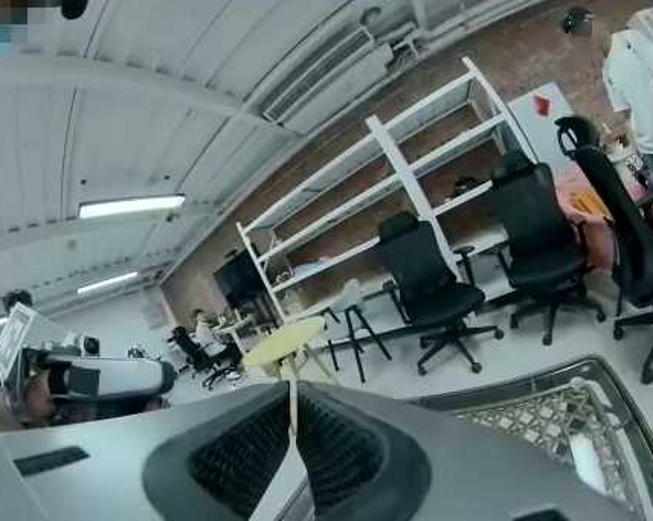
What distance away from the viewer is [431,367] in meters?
1.49

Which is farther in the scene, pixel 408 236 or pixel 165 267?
pixel 165 267

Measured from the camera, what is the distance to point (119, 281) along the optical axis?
365.7 centimetres

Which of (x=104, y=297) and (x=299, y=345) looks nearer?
(x=299, y=345)

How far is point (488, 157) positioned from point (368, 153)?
3.891ft

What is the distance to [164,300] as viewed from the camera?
499.0 centimetres

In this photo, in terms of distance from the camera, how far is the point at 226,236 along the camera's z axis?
3.75 metres

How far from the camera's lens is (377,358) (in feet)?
6.46

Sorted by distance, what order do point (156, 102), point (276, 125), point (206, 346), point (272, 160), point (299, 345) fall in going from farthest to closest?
point (206, 346) > point (272, 160) > point (276, 125) > point (156, 102) > point (299, 345)

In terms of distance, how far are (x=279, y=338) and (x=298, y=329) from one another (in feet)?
0.44

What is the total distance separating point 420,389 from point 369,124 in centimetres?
206.3

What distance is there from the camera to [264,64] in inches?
64.06

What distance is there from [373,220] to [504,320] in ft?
5.32

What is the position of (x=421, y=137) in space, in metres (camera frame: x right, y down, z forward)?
(0.999, -1.258, 2.177)

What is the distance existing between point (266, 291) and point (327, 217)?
156.5cm

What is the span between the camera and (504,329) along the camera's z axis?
4.678ft

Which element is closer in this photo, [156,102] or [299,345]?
[299,345]

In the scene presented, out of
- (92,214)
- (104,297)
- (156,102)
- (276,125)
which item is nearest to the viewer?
(156,102)

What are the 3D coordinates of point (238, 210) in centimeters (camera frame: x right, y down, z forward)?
(-139.9, -81.5, 349.1)

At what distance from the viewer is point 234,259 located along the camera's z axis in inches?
124.66

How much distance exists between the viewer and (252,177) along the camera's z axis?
3.08 m

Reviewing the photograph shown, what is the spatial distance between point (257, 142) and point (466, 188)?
2.41m

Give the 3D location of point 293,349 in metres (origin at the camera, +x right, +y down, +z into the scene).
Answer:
(-0.164, 0.463, 1.128)
